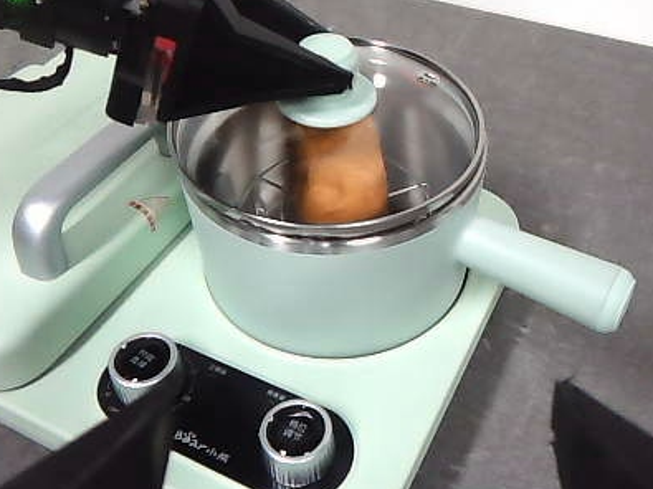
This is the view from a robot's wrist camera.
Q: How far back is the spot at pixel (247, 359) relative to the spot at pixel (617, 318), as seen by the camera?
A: roughly 59 millimetres
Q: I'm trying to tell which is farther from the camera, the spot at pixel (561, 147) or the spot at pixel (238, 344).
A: the spot at pixel (561, 147)
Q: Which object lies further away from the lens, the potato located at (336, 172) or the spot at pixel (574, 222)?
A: the spot at pixel (574, 222)
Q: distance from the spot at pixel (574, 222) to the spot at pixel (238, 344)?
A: roughly 270 millimetres
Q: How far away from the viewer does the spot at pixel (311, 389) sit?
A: roughly 372 millimetres
